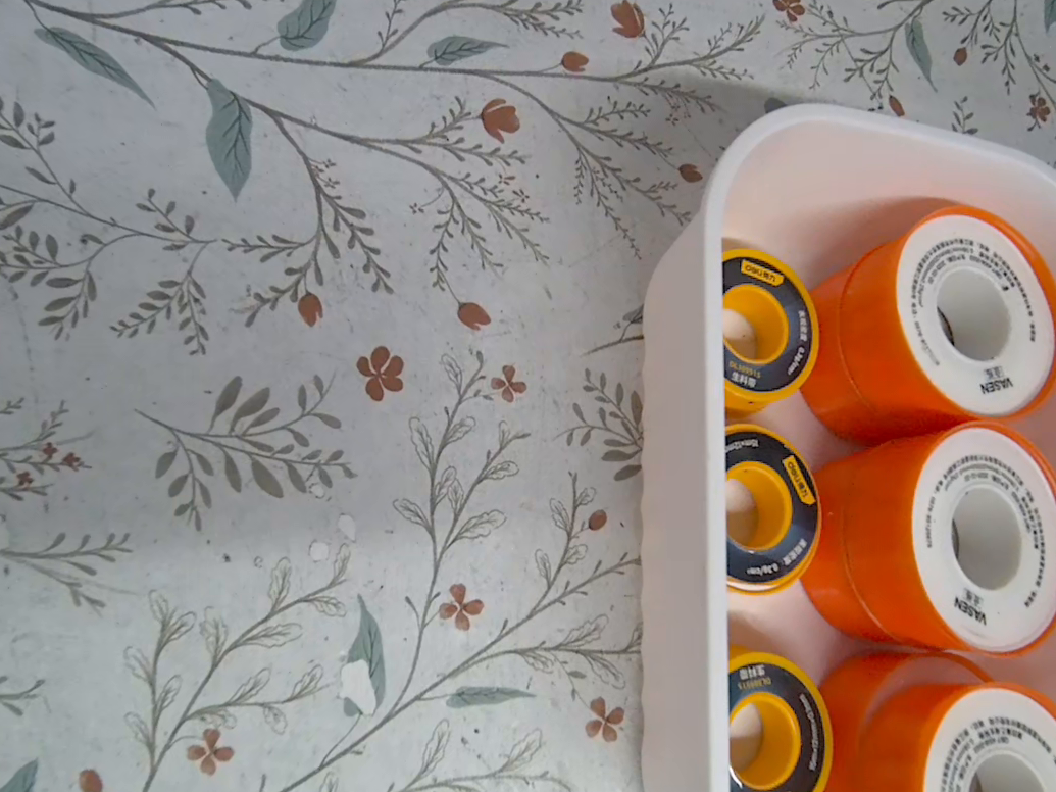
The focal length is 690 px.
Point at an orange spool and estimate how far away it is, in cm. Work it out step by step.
Pixel: (940, 316)
Opposite edges: (910, 231), (946, 426)
Apparent size = √((946 − 910)² + (426 − 231)²) = 198 px
Actual size ≈ 6.4 cm
Depth = focal length × actual size ÷ apparent size = 690 × 6.4 ÷ 198 = 22.3 cm
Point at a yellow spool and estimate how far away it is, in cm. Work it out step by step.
Pixel: (770, 312)
Opposite edges: (769, 256), (772, 402)
Apparent size = √((772 − 769)² + (402 − 256)²) = 146 px
Actual size ≈ 5.0 cm
Depth = focal length × actual size ÷ apparent size = 690 × 5.0 ÷ 146 = 23.6 cm
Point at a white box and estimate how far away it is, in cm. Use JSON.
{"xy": [824, 180], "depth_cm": 23.8}
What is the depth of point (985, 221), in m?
0.241
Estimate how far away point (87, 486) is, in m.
0.209
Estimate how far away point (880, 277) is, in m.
0.235
